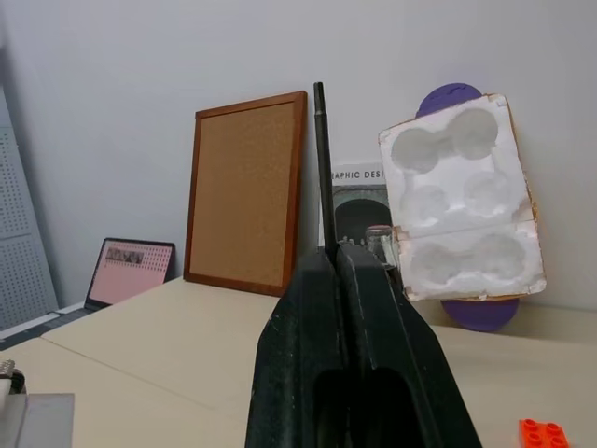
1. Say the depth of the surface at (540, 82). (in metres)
The surface at (540, 82) sits 0.506 metres from the camera.
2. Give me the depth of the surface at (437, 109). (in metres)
From the lens, the surface at (437, 109) is about 0.529 metres away.
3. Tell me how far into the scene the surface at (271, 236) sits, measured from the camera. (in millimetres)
Seen from the camera, the surface at (271, 236) lies at a depth of 713 millimetres.
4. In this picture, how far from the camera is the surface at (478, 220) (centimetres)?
Relative to the camera, the surface at (478, 220) sits at a depth of 48.1 centimetres.
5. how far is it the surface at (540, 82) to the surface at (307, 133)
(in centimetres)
The surface at (540, 82) and the surface at (307, 133) sit about 38.5 centimetres from each other.
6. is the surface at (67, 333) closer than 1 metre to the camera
Yes
